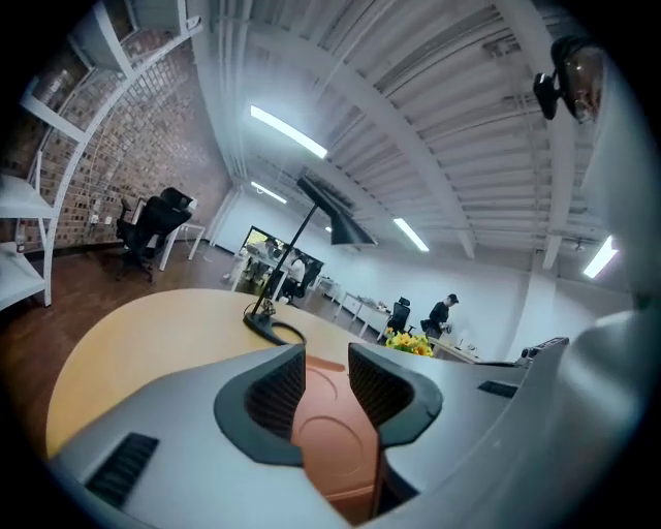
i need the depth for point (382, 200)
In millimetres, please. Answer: 3215
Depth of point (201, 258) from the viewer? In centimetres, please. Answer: 280.5
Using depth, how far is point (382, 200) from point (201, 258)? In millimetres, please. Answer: 4129
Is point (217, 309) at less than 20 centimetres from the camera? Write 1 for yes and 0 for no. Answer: 0
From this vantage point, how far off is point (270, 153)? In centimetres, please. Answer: 304.8
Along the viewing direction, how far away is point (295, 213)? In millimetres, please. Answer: 4942
